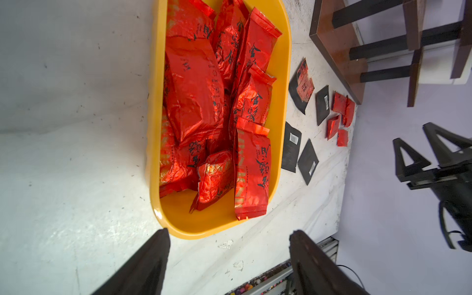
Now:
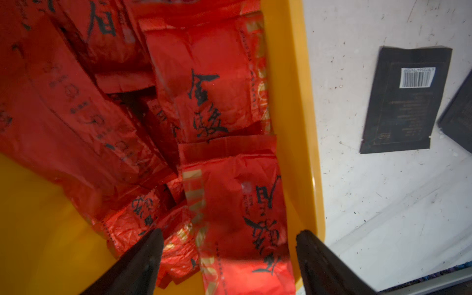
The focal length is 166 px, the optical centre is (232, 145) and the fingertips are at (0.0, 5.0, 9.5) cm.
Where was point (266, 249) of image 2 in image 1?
[264, 174]
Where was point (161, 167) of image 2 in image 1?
[220, 126]
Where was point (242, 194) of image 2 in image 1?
[256, 148]
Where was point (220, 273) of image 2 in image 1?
[246, 182]
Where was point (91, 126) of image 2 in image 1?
[214, 90]
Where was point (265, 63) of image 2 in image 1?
[269, 105]
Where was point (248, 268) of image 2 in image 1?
[257, 182]
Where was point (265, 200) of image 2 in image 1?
[264, 153]
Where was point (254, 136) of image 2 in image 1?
[262, 127]
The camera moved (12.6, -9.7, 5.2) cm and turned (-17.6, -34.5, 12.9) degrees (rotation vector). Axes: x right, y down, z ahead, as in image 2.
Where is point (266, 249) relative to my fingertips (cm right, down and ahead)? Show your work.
In image 1: (264, 174)
Lens distortion: small
Corrected for the turn = (264, 174) rotated by (17.6, 34.5, -12.9) degrees = (403, 96)
Parallax in y = 96 − 249 = -153 px
Pixels from centre = 96 − 145 = -49 px
Depth = (focal length × move down − pixels from centre × move ahead) / parallax = (166 × (-9.7) − (-49) × 5.2) / (-153) = (-1610.2 − (-254.8)) / (-153) = -1355.4 / (-153) = 8.9 cm
Right of the camera ≈ 1.8 cm
Down from the camera ≈ 5.2 cm
From the fingertips = (right, down, depth) − fingertips = (1.8, 5.2, 8.9) − (0.0, 5.0, 9.5) = (1.8, 0.2, -0.6) cm
Would the fingertips close on that exact spot? yes
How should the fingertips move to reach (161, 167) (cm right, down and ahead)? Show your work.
In image 1: (220, 126)
Lens distortion: small
Corrected for the turn = (220, 126) rotated by (17.6, 34.5, -12.9) degrees = (321, 53)
Parallax in x = 321 − 161 = 160 px
Pixels from centre = 321 − 232 = 89 px
Depth = (focal length × move right − pixels from centre × move ahead) / parallax = (166 × 12.6 − 89 × 5.2) / 160 = (2091.6 − 462.8) / 160 = 1628.8 / 160 = 10.2 cm
Right of the camera ≈ -4.3 cm
Down from the camera ≈ 1.2 cm
From the fingertips = (right, down, depth) − fingertips = (-4.3, 1.2, 10.2) − (0.0, 5.0, 9.5) = (-4.3, -3.8, 0.7) cm
Would the fingertips close on that exact spot? no
